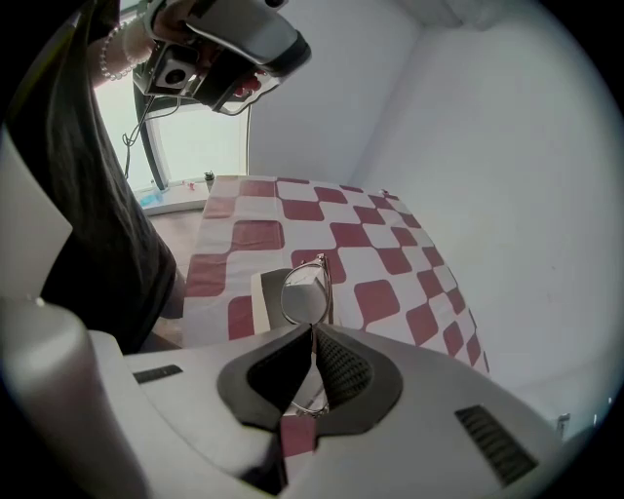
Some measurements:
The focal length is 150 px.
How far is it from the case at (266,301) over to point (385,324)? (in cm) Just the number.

18.2

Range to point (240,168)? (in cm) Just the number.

128.4

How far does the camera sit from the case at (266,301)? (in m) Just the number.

0.165

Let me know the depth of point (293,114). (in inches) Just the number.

32.6

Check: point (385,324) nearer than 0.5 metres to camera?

Yes.

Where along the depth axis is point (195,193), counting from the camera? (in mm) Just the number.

1098

